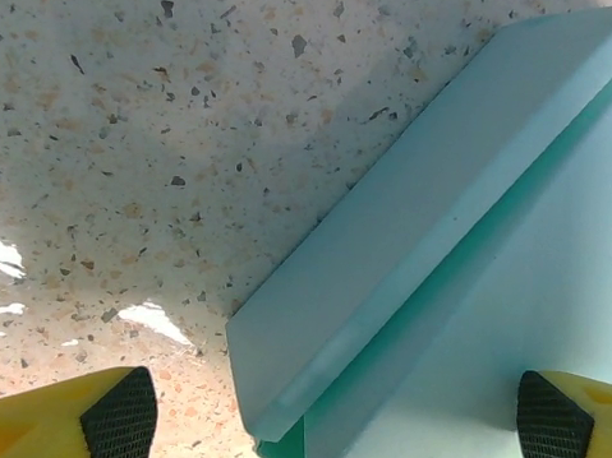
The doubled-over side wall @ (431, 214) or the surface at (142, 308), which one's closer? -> the doubled-over side wall @ (431, 214)
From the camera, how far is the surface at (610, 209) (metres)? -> 0.090 metres
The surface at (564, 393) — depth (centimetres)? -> 7.6 centimetres
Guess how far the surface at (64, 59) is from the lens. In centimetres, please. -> 9.7 centimetres
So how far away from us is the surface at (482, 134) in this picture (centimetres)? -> 9.3 centimetres
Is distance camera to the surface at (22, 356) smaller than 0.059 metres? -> no
